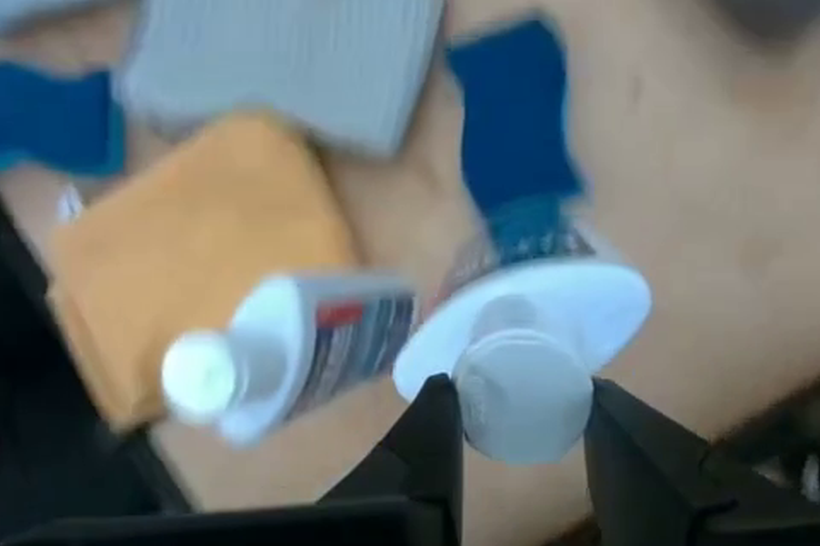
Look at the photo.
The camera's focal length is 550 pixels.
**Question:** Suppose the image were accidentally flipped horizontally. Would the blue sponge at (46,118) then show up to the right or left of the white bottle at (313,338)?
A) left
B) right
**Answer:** B

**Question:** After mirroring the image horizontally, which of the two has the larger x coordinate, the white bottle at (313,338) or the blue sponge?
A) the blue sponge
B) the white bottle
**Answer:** A

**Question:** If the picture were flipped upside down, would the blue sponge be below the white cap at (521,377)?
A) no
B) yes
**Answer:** B

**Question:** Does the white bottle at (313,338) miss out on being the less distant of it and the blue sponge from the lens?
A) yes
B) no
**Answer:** B

